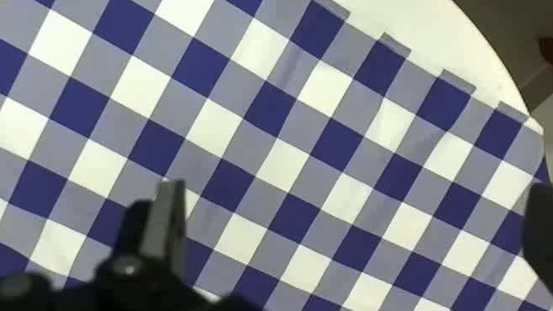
Q1. Is the spot at x=373, y=99 further away from the camera than the spot at x=185, y=292? Yes or no?
A1. Yes

Q2. For the spot at x=1, y=293 and the spot at x=454, y=14, which is farther from the camera? Answer in a sentence.
A2. In terms of distance to the camera, between the spot at x=1, y=293 and the spot at x=454, y=14 the larger belongs to the spot at x=454, y=14.

Q3. distance from camera to the spot at x=271, y=165? Answer in a sentence.
A3. Looking through the camera, the spot at x=271, y=165 is about 0.619m away.

Q4. Estimate how far from the lens the spot at x=379, y=106 is. Answer in a sentence.
A4. The range from the camera to the spot at x=379, y=106 is 0.629m.

